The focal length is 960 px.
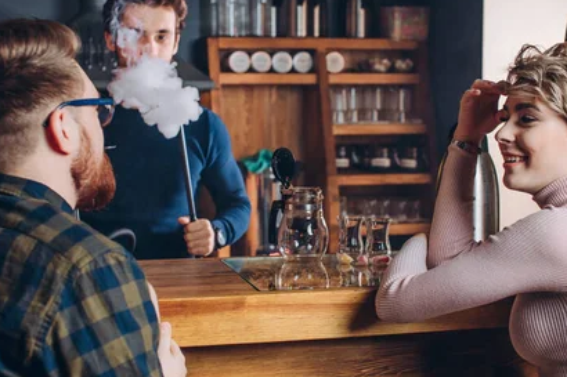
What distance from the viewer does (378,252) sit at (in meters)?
2.05

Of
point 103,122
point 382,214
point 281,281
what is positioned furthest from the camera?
point 382,214

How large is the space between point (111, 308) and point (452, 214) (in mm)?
902

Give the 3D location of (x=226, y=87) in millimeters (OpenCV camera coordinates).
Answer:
(-310, -547, 5231)

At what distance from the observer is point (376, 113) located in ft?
17.3

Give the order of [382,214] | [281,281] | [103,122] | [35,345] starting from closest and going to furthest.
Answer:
[35,345], [103,122], [281,281], [382,214]

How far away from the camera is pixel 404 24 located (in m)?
5.29

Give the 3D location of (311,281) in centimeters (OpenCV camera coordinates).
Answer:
(6, 19, 194)

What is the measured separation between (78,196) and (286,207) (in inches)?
24.0

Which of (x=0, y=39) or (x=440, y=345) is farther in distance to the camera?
(x=440, y=345)

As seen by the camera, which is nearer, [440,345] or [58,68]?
[58,68]

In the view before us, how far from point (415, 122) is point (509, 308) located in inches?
132

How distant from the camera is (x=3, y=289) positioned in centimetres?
123

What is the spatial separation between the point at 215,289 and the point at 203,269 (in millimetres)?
275

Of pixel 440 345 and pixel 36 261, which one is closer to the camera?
pixel 36 261

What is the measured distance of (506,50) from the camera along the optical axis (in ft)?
15.8

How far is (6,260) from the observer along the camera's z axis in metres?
1.25

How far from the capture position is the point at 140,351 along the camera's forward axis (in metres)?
1.27

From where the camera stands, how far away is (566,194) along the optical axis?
174cm

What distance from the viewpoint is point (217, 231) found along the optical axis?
9.26ft

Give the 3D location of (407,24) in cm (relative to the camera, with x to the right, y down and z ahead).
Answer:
(68, -91, 530)

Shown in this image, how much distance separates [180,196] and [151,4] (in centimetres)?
61

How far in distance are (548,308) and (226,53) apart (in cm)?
366
